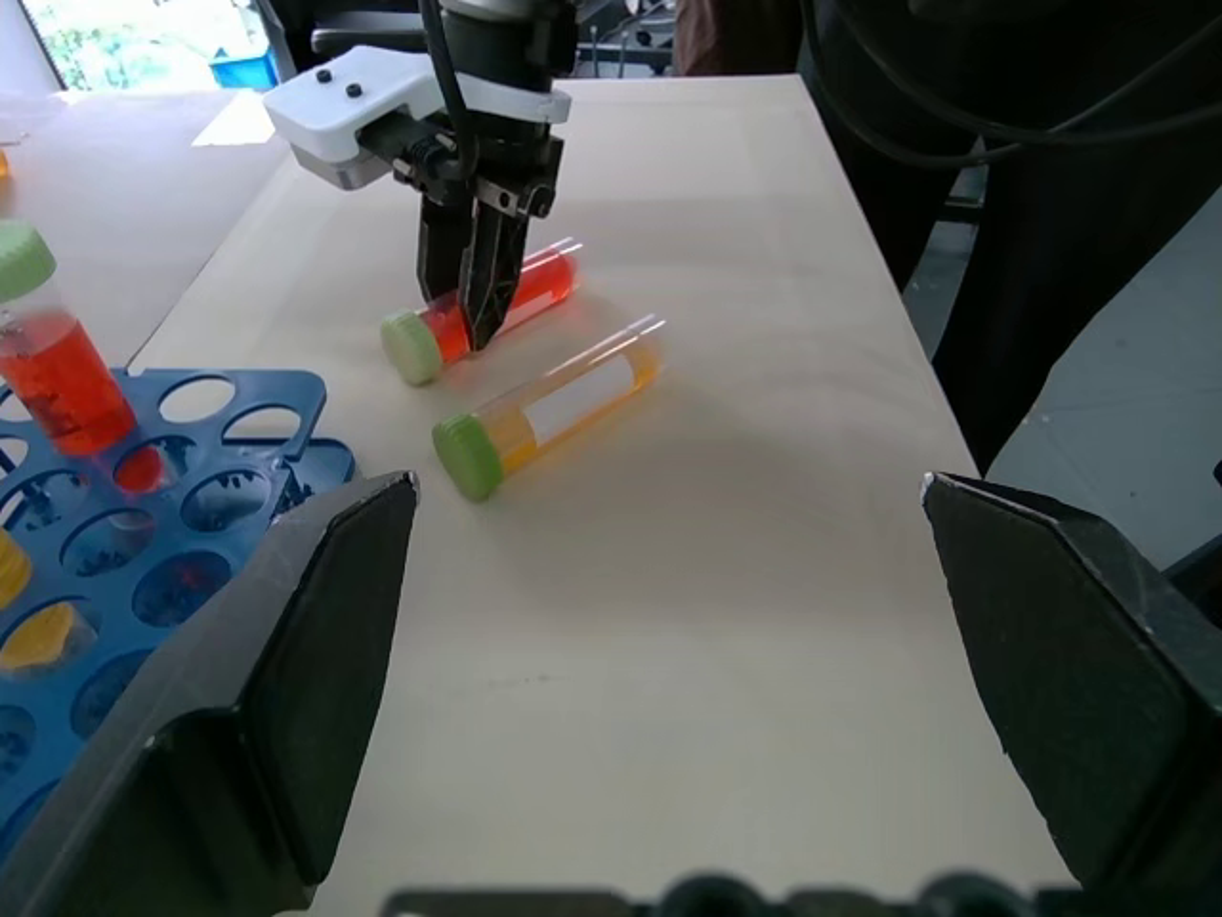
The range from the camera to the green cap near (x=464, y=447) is 30.3 centimeters.
